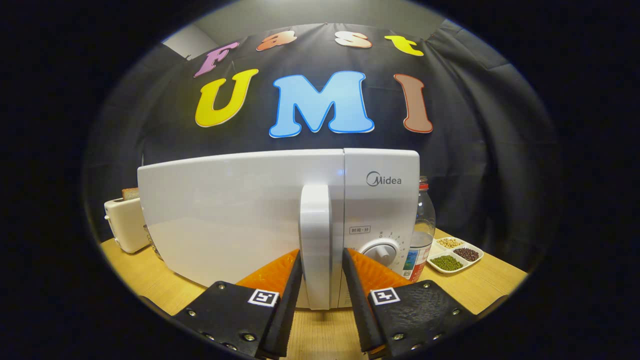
Does the gap between the lens and the shut microwave at (240, 220) exceed 10 cm? Answer in JSON.

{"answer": true}

I'd like the distance from the camera to point (352, 153). Answer in cm. Answer in JSON.

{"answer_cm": 12.2}

Point (391, 112): how much farther than point (234, 253), in cm? Answer in JSON.

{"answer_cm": 33.8}

